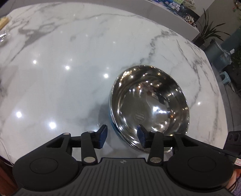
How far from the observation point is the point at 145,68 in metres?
0.176

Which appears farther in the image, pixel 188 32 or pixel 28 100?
pixel 188 32

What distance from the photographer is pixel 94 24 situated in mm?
272

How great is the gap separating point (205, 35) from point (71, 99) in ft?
6.193

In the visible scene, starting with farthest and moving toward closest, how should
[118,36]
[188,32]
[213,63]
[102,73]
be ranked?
[213,63]
[188,32]
[118,36]
[102,73]

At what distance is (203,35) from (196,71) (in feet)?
4.913

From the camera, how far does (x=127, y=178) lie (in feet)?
0.150

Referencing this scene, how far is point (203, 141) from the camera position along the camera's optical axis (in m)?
0.240

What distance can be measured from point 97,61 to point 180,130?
0.207 m

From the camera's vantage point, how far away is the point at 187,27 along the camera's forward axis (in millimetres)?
1066

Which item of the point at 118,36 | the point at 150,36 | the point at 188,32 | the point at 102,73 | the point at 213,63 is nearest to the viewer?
the point at 102,73

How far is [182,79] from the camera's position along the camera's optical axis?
296 mm

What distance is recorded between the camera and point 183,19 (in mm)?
1007

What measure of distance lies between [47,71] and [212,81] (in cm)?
59.5

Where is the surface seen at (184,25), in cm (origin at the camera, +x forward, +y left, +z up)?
(104.6, -80.8, 98.0)

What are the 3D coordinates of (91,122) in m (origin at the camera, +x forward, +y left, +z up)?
(0.176, 0.050, -0.036)

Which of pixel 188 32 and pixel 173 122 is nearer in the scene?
pixel 173 122

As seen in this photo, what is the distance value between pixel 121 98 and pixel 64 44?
0.620ft

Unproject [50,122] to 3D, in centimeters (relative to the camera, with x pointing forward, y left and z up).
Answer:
(15.3, 11.7, -3.6)

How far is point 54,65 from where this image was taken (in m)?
0.189

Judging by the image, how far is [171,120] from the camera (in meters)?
0.185

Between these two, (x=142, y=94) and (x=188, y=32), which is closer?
(x=142, y=94)
